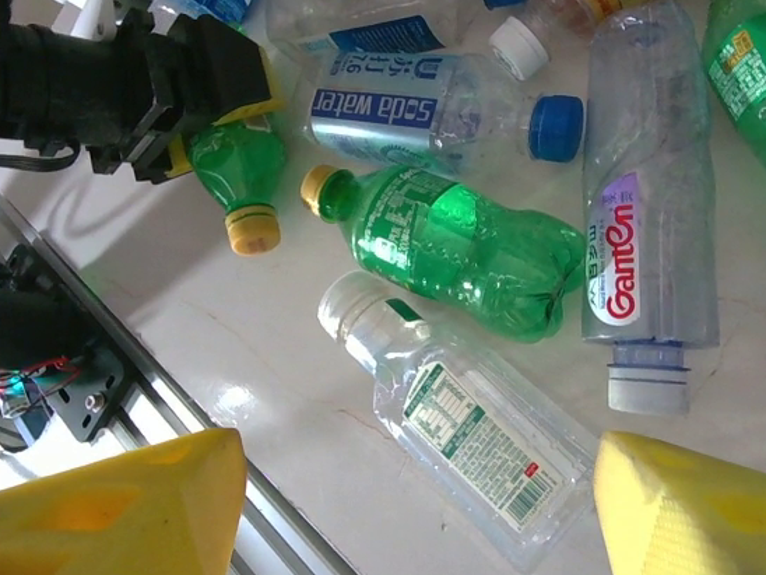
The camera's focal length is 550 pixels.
Would you need to slide right to line up with the small green bottle seen at (231,174)? True or false?
Answer:
false
Is the small green bottle seen at (231,174) still farther away than 20 inches along the line the tool tip is pointing? True or false?
Answer:
false
